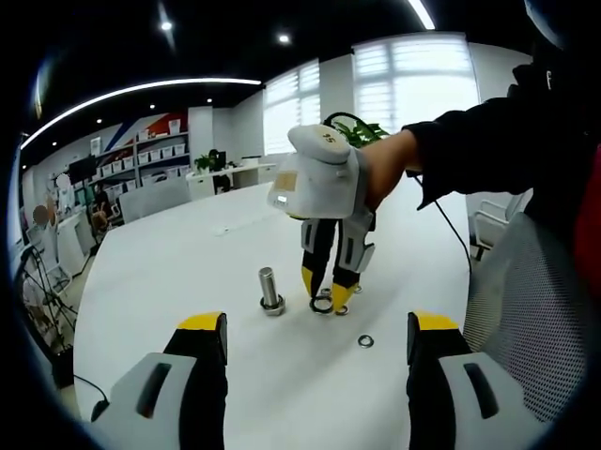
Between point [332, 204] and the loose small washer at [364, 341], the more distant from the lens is the loose small washer at [364, 341].
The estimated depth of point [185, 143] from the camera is 383 cm.
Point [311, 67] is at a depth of 268 cm.
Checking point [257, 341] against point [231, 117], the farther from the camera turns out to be point [231, 117].
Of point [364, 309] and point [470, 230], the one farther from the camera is point [470, 230].
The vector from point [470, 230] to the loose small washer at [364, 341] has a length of 151 cm.
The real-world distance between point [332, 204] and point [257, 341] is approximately 18 cm.
